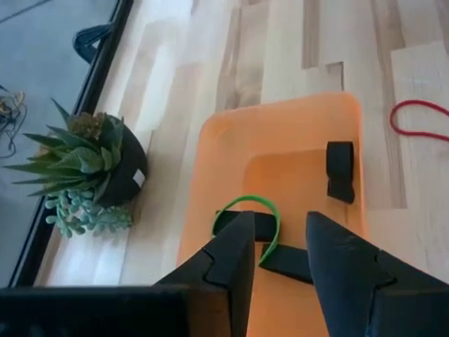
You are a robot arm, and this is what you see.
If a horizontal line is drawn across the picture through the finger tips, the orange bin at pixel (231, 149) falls above it.
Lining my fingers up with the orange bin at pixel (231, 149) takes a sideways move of 31 mm to the left.
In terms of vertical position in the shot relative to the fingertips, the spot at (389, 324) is further down.
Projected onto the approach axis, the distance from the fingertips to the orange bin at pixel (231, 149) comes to 171 mm.
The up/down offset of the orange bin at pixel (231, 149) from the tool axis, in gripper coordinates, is 21 mm down.
